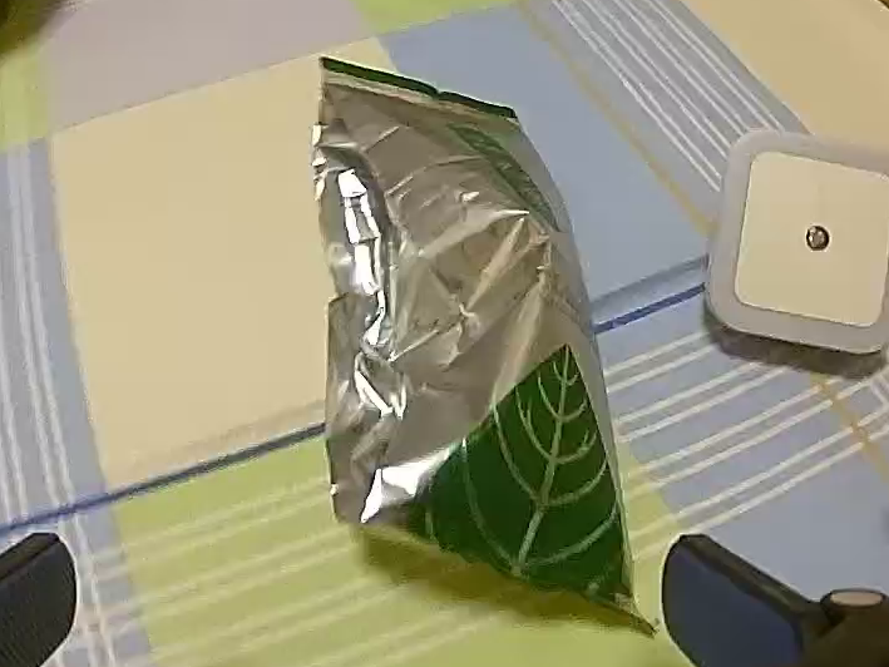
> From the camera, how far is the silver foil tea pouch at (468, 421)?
Roughly 8.5 inches
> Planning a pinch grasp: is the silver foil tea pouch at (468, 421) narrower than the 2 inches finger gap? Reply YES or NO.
NO
